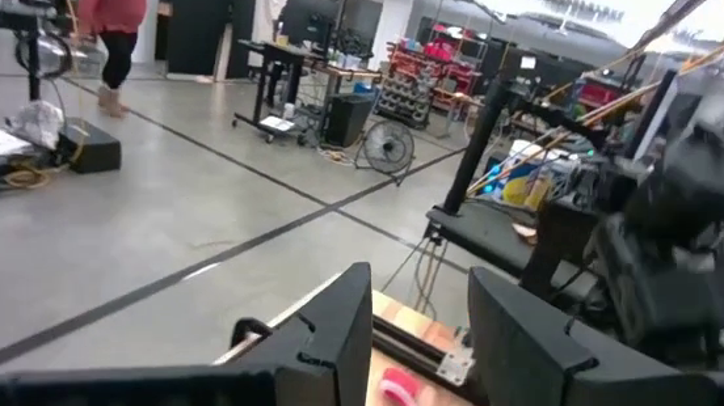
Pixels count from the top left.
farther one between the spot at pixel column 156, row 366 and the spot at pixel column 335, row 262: the spot at pixel column 335, row 262
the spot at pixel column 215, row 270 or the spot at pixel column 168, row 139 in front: the spot at pixel column 215, row 270
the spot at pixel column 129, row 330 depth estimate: 180 centimeters
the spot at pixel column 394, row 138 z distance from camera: 435 centimeters
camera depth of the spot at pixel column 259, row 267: 242 centimeters
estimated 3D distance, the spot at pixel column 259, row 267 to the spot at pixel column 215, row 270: 23 centimeters
